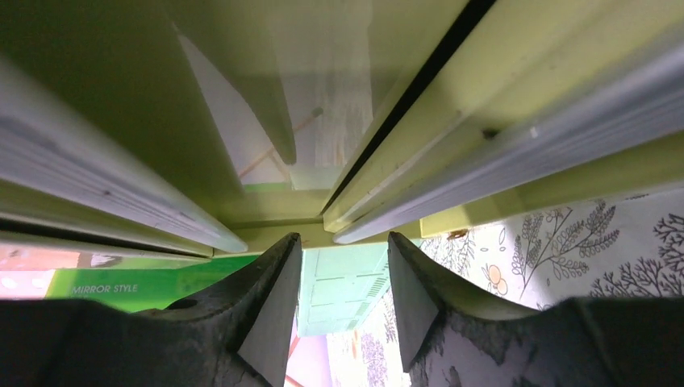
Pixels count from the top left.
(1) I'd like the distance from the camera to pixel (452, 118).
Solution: Pixel (452, 118) sits about 6.3 centimeters away.
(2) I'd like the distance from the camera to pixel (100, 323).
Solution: Pixel (100, 323) sits about 3.4 centimeters away.
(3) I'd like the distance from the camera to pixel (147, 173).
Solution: Pixel (147, 173) sits about 7.5 centimeters away.
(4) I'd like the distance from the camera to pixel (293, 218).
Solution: Pixel (293, 218) sits about 20.8 centimeters away.
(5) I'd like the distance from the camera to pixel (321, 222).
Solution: Pixel (321, 222) sits about 22.0 centimeters away.
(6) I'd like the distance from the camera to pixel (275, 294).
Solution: Pixel (275, 294) sits about 9.4 centimeters away.
